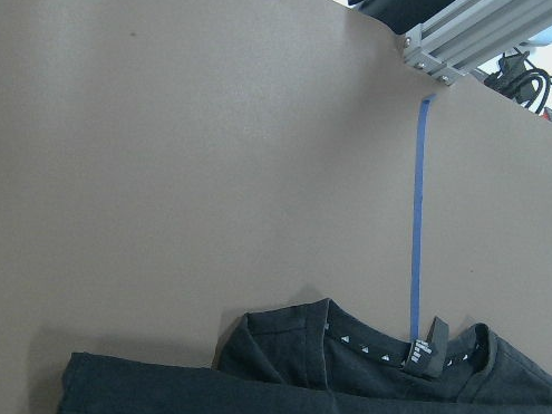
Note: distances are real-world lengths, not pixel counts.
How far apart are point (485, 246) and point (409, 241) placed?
0.338 ft

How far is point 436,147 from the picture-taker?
509 millimetres

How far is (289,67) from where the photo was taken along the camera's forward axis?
439 millimetres

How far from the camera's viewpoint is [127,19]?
1.228ft

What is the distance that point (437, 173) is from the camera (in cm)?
50.2

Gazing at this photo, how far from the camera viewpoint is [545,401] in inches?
19.62

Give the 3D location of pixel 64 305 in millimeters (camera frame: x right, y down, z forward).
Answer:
(-127, 59, 309)

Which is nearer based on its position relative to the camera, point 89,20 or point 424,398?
point 89,20

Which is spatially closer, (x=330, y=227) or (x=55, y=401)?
(x=55, y=401)

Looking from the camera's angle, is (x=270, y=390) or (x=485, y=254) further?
(x=485, y=254)

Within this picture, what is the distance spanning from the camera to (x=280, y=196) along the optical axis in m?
0.404

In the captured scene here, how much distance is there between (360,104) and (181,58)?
0.552 ft

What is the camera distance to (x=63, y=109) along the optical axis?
33.6cm

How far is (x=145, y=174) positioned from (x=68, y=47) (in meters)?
0.096

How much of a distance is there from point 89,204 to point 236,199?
0.104 metres

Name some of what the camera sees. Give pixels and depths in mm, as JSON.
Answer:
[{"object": "aluminium rail", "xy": [504, 9], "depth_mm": 428}, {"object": "collar", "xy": [425, 350], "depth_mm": 426}]

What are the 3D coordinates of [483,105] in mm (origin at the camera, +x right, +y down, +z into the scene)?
(224, -109, 563)

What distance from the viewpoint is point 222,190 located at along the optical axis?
1.246 ft
